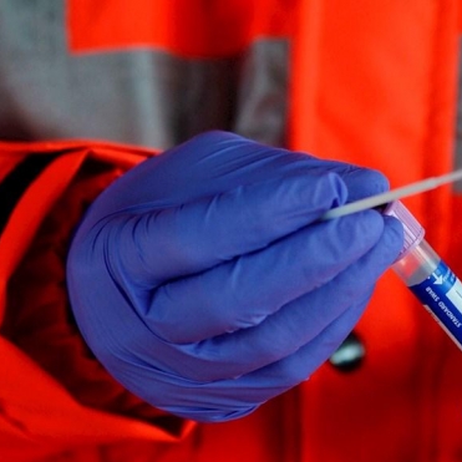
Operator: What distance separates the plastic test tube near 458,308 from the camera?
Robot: 18.1 inches.
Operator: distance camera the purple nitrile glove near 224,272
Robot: 17.3 inches.
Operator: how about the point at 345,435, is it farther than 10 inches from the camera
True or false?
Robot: True.
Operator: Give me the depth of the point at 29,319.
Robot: 20.5 inches.
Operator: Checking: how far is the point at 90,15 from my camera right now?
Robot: 21.1 inches.
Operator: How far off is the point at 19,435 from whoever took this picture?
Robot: 19.9 inches.
